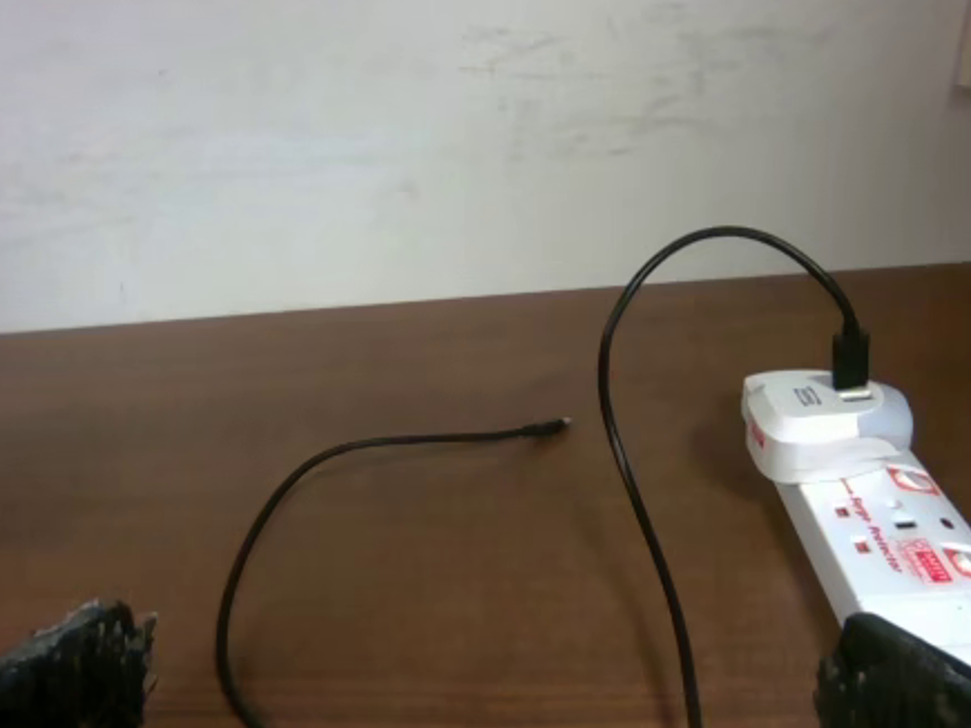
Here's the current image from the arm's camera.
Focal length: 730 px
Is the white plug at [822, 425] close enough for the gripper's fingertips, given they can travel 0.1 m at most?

No.

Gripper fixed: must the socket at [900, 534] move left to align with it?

Yes.

